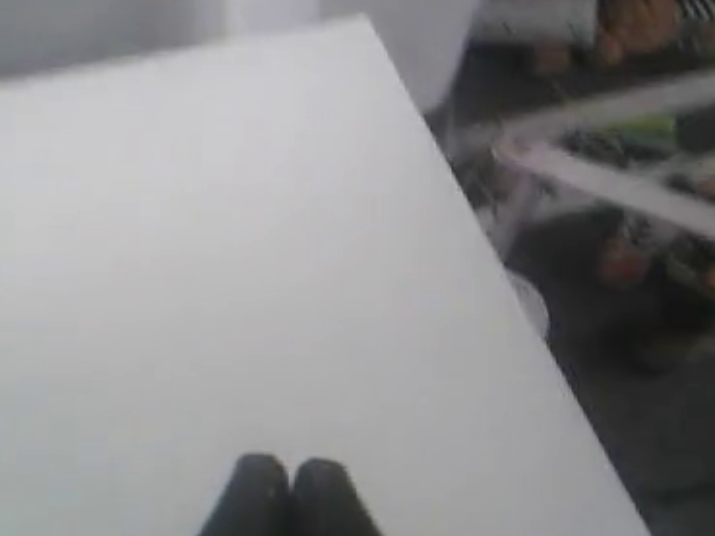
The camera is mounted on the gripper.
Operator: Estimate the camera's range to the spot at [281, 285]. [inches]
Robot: Looks like 17.5 in.
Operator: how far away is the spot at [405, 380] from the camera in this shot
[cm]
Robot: It's roughly 42.4 cm from the lens.
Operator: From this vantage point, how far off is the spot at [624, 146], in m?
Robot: Around 1.386 m.
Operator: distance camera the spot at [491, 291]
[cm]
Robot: Maybe 45.5 cm.
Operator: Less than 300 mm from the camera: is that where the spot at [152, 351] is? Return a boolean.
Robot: false
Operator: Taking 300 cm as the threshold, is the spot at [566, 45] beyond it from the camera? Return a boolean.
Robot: false
